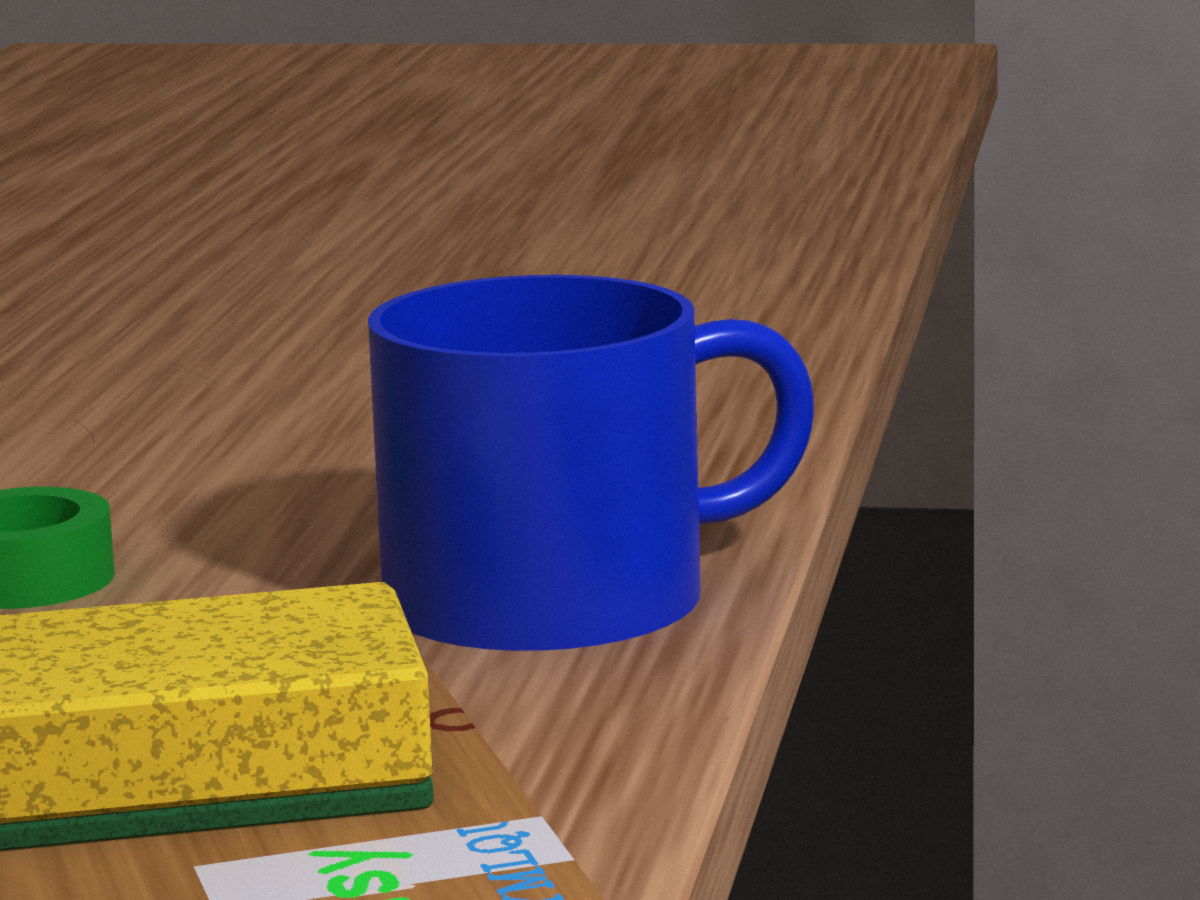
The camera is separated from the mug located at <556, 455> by 84 centimetres.
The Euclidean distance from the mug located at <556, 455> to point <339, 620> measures 9 centimetres.
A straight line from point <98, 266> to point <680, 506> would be 46 centimetres long.
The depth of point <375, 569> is 92 centimetres.
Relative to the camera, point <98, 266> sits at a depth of 127 centimetres.
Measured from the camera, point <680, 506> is 87 centimetres away.
